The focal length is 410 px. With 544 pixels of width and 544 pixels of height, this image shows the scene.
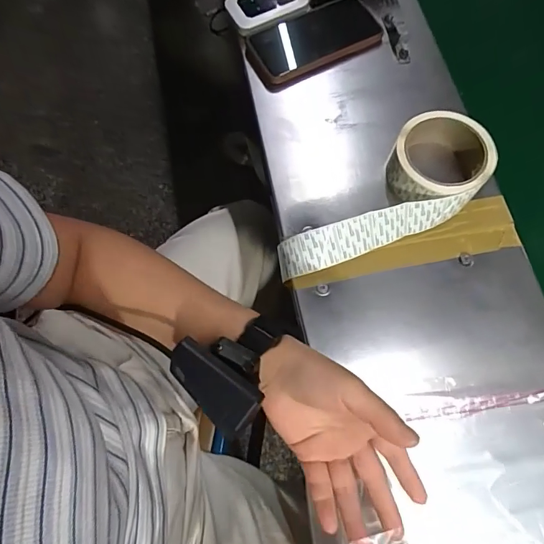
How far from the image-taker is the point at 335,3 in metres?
0.534

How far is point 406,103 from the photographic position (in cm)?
47.5

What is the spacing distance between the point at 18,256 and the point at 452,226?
15.50 inches

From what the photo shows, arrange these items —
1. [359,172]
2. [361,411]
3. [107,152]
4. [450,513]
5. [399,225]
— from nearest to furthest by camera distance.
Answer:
[361,411], [450,513], [399,225], [359,172], [107,152]

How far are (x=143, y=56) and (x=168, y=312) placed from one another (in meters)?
1.325

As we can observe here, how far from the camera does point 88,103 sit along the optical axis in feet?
4.546

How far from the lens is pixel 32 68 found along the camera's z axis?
55.87 inches

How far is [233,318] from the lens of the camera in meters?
0.318

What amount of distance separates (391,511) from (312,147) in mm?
360

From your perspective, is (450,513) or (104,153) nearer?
(450,513)

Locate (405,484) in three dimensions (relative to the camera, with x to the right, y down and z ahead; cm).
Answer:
(9.8, 15.6, 30.1)

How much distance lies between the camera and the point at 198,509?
0.440 m

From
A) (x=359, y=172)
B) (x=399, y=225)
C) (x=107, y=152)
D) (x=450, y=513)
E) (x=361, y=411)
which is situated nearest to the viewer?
(x=361, y=411)

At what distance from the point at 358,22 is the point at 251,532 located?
675 mm

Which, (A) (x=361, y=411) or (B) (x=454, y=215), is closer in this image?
(A) (x=361, y=411)

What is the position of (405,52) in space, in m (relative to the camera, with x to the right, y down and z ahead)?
(0.163, -0.268, 0.501)

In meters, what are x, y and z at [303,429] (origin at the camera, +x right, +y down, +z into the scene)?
(0.024, 0.119, 0.309)

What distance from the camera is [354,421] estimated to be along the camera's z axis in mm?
307

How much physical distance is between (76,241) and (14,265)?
65mm

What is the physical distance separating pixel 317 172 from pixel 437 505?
13.28 inches

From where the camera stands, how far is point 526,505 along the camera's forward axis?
33.9cm

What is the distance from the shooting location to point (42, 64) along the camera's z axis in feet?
4.624

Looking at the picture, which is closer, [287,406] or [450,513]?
[287,406]
